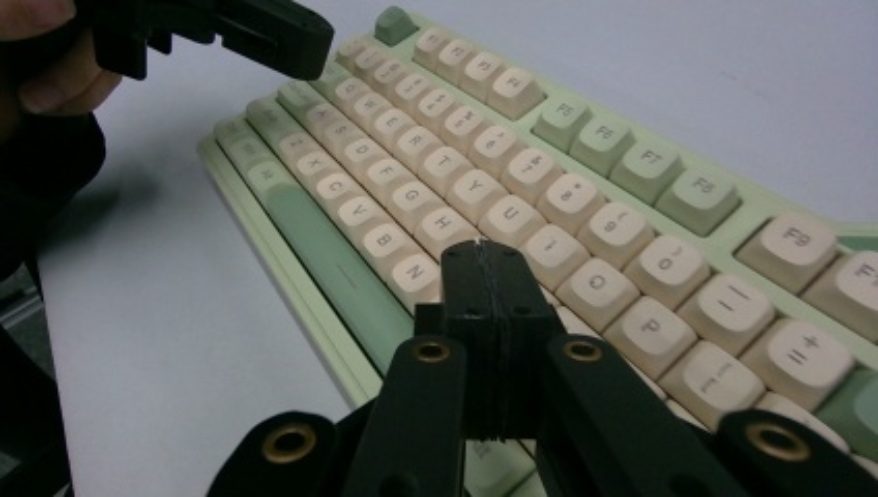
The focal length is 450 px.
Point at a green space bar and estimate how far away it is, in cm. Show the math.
Location: (379, 324)
Edge pixels: (319, 287), (359, 257)
Span in the image = sqrt((359 - 319)^2 + (287 - 257)^2) = 50 px
Physical span: about 1.7 cm
Depth = focal length * physical span / span in the image = 450 * 1.7 / 50 = 15.3 cm
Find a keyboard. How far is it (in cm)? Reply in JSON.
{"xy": [421, 152], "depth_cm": 18.2}
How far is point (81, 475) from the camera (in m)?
0.157
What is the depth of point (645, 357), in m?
0.119
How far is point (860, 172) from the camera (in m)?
0.175
